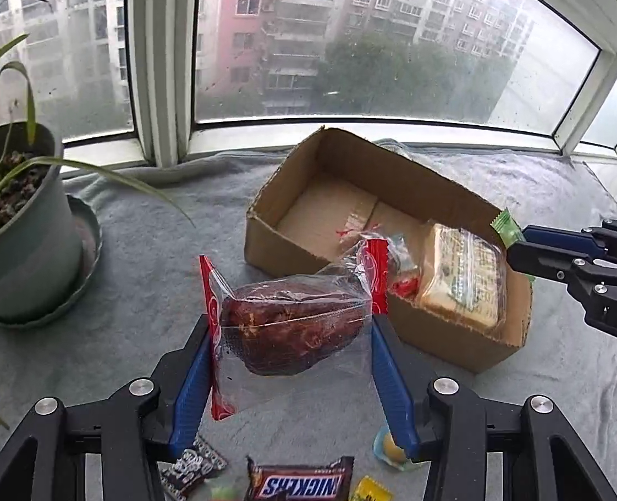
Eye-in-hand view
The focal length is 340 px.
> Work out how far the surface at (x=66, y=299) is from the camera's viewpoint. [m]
From the lens, the surface at (x=66, y=299) is about 0.23 m away.
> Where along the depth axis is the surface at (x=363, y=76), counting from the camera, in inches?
The camera sees the surface at (x=363, y=76) at a depth of 16 in.
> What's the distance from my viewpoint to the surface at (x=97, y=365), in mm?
The distance between the lens and the surface at (x=97, y=365) is 212 mm.
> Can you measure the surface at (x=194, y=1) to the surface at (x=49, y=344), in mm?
In the real scene, the surface at (x=194, y=1) and the surface at (x=49, y=344) are separated by 335 mm, point to point.
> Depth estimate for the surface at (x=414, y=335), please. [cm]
The estimated depth of the surface at (x=414, y=335) from the camera is 26 cm.
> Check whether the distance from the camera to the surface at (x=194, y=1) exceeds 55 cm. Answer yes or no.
No.
